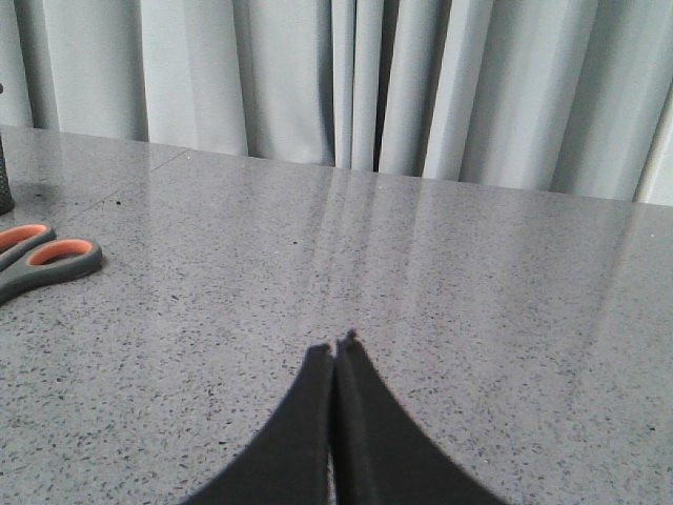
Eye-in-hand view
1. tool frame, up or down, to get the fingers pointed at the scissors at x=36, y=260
down
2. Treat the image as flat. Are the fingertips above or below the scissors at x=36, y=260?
below
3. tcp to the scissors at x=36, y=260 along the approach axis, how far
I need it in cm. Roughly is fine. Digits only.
21
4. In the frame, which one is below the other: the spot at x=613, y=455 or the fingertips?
the spot at x=613, y=455
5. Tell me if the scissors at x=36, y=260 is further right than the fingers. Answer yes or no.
no
